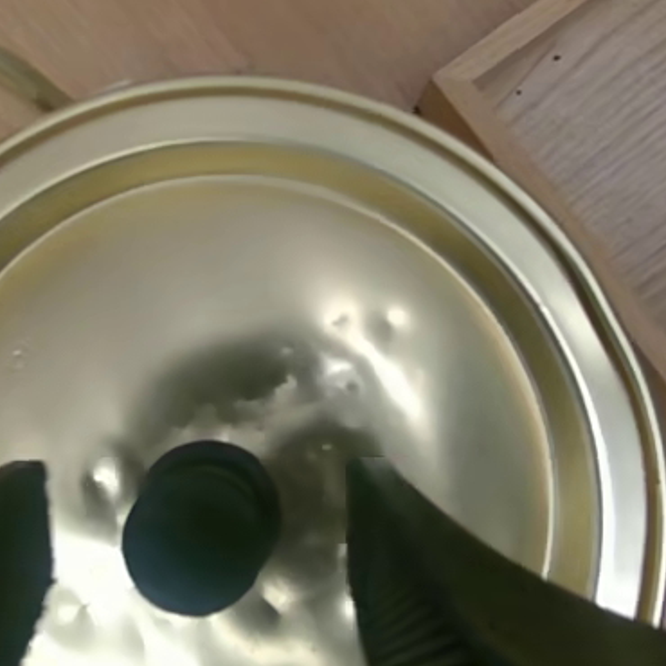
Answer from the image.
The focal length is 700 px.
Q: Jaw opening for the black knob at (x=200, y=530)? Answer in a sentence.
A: That'd be about 2.3 cm.
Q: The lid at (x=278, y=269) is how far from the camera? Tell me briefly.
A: Looks like 14.4 cm.
